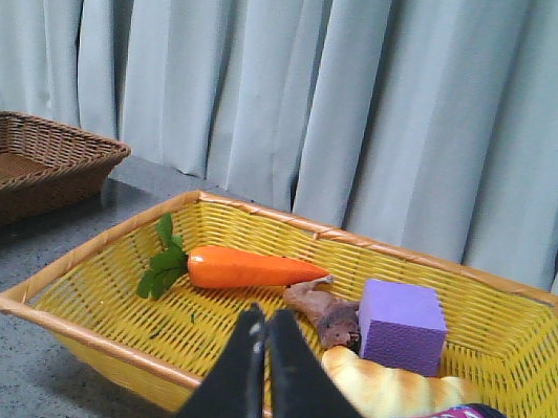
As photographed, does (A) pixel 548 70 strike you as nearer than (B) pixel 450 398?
No

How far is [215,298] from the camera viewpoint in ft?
1.62

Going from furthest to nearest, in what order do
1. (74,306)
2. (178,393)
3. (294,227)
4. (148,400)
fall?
(294,227) > (74,306) > (148,400) > (178,393)

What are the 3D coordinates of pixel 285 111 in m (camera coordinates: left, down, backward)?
(-0.009, -0.133, -0.701)

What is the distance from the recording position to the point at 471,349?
48.4 cm

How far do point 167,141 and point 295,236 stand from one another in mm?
375

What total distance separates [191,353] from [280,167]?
0.37 m

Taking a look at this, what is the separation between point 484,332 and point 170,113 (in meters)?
0.55

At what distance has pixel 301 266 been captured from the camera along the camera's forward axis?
0.51m

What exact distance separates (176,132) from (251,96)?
6.57 inches

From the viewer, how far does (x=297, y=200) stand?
0.74 metres

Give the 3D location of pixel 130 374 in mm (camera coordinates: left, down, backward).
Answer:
(94, 105, -327)

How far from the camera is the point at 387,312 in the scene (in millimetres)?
411

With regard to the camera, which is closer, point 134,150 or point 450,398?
point 450,398

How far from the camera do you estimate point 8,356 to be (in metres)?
0.38

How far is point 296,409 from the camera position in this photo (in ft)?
0.24

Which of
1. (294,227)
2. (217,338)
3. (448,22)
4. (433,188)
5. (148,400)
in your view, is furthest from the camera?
(433,188)

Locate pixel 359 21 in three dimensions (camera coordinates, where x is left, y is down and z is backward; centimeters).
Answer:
(-9.8, -23.0, -63.3)

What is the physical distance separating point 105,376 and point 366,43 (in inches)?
19.25

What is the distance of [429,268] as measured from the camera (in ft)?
1.64

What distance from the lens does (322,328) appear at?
1.441 ft

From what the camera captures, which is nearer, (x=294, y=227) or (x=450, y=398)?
(x=450, y=398)

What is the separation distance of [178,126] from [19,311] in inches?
20.57
